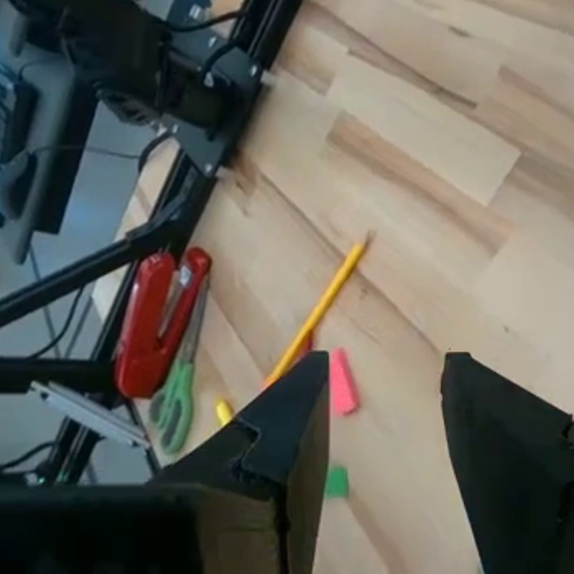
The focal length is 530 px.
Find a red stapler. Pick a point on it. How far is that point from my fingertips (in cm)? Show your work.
Where the fingertips would meet: at (392, 373), depth ≈ 10.9 cm
Red stapler: at (165, 295), depth ≈ 55.9 cm
Ahead = object depth - fingertip depth = 55.9 - 10.9 = 45.0 cm
Right of the fingertips ≈ -19.4 cm
Down from the fingertips ≈ -0.5 cm
Straight-line distance = √(ahead² + right² + down²) = √(45.0² + (-19.4)² + (-0.5)²) = 49.0 cm
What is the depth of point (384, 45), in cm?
43.2
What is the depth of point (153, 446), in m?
0.603
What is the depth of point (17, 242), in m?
0.876
